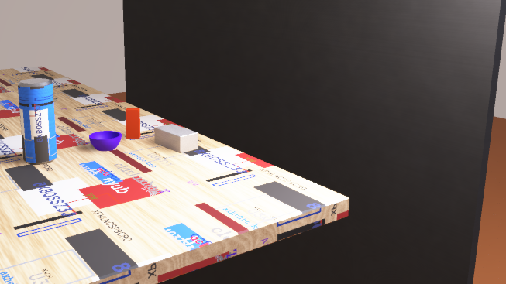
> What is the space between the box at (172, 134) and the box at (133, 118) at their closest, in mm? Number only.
41
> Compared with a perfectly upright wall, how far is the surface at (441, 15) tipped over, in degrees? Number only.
0
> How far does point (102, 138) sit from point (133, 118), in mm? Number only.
69
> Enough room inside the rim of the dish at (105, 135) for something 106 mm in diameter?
no
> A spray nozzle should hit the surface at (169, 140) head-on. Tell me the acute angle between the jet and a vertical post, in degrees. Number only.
90
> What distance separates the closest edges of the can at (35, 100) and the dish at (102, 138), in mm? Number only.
61
